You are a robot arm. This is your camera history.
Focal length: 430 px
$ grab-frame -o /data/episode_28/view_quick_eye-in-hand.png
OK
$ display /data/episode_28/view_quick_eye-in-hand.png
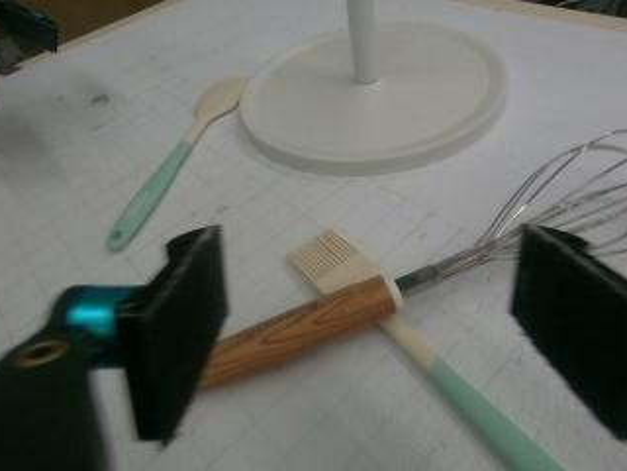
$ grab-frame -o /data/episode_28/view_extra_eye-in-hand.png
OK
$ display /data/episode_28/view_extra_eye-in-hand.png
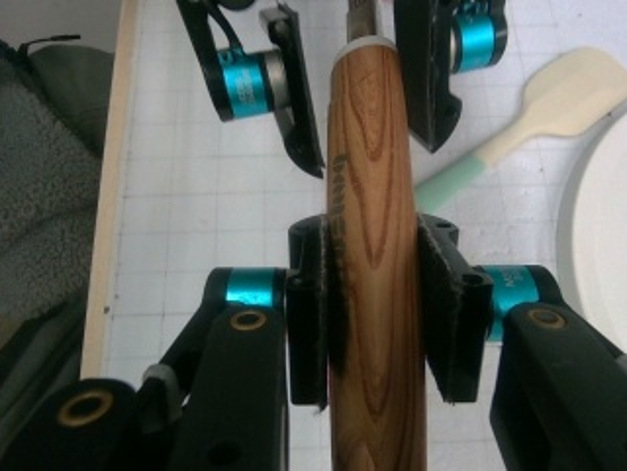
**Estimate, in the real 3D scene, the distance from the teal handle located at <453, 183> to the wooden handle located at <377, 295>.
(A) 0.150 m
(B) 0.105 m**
A

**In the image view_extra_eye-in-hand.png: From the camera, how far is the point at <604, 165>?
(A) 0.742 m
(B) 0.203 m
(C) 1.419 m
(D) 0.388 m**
B

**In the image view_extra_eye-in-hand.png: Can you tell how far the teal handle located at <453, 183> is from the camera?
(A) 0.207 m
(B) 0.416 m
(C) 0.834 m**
A

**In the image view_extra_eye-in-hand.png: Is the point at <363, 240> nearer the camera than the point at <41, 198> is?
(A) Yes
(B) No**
A

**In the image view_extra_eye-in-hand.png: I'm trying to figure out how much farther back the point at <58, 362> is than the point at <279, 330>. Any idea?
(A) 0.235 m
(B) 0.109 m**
A

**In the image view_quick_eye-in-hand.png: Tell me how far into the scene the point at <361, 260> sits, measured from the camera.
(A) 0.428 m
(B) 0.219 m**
B

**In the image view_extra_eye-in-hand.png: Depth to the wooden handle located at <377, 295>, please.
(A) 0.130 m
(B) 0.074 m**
B

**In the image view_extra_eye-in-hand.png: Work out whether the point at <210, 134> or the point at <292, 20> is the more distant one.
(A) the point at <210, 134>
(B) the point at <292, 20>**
A

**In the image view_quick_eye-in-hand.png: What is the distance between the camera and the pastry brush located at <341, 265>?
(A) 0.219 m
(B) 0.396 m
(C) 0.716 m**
A

